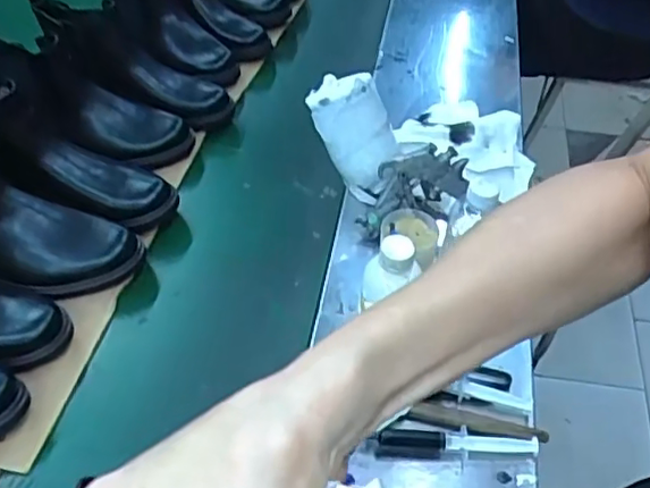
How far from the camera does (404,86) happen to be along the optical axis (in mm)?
1017

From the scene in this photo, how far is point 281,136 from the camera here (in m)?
0.992

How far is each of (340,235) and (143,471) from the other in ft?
2.098

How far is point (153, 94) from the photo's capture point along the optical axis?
0.928 meters

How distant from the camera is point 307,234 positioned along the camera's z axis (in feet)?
2.771

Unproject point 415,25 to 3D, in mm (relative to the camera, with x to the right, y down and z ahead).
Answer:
(158, -380, 1129)

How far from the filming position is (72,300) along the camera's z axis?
0.773m

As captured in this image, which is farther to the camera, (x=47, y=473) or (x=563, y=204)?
(x=47, y=473)

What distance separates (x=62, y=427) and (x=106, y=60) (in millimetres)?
480

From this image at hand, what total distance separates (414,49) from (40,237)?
2.095 feet

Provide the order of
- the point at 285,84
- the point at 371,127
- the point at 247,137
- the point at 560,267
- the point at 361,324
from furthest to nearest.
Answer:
the point at 285,84, the point at 247,137, the point at 371,127, the point at 560,267, the point at 361,324

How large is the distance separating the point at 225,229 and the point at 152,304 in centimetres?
13.8

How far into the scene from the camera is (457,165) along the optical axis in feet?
2.490

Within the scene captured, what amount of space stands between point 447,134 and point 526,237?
0.566 m

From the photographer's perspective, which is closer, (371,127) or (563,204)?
(563,204)

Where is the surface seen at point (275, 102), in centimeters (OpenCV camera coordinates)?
(-7.8, -22.4, 104.6)

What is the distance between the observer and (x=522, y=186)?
2.761 ft

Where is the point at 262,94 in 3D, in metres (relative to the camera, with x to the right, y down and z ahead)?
(-0.098, -0.238, 1.053)

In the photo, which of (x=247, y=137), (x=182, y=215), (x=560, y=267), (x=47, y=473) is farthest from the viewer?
(x=247, y=137)

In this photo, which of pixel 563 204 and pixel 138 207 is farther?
pixel 138 207

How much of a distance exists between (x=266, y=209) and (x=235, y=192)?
0.176 ft

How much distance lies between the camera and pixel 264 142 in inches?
38.52

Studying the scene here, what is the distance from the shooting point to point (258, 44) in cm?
109.5
